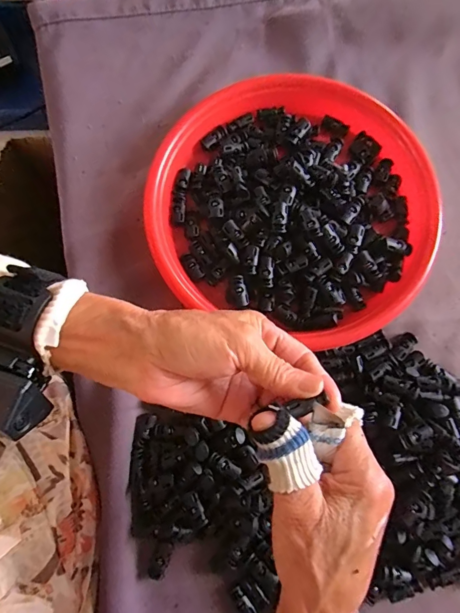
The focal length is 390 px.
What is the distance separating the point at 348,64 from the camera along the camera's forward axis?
0.401m

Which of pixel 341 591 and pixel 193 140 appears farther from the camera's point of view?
pixel 193 140

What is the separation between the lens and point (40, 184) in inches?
28.15

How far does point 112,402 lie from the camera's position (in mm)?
326

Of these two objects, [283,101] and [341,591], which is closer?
[341,591]

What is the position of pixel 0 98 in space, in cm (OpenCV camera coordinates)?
(-41.6, -37.6, 71.1)

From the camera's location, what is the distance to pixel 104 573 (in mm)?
304

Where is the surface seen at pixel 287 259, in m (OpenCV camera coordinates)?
(0.050, -0.041, 0.342)

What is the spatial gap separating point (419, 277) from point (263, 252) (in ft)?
0.441

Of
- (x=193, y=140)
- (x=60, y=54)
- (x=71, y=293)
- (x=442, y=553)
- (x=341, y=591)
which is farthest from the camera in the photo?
(x=60, y=54)

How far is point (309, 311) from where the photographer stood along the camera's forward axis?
0.345 m

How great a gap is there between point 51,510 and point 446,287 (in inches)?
14.55

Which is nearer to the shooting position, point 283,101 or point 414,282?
point 414,282

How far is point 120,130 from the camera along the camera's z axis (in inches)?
15.48

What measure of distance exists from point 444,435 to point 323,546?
17.2 cm

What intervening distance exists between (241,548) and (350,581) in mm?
133

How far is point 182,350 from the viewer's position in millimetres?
212

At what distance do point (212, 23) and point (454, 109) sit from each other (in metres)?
0.265

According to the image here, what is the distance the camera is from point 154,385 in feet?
0.735

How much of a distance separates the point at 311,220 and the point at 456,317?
0.158m

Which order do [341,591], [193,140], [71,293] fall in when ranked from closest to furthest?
[341,591] → [71,293] → [193,140]

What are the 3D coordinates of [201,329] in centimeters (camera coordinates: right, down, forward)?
(-1.6, 1.3, 21.7)

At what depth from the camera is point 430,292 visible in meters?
0.356
